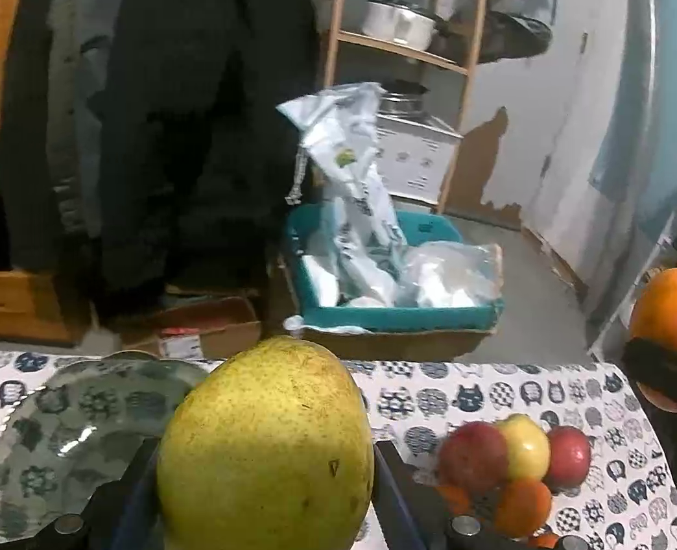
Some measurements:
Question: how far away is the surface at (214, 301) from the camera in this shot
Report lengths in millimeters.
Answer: approx. 800mm

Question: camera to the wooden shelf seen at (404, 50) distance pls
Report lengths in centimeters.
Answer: approx. 69.3cm

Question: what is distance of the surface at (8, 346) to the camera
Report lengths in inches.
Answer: approx. 27.5in

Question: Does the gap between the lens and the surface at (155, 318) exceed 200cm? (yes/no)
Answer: no

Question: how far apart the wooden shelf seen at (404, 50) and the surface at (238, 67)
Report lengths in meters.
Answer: approx. 0.368m

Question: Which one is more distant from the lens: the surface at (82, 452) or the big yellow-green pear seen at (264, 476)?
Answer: the surface at (82, 452)

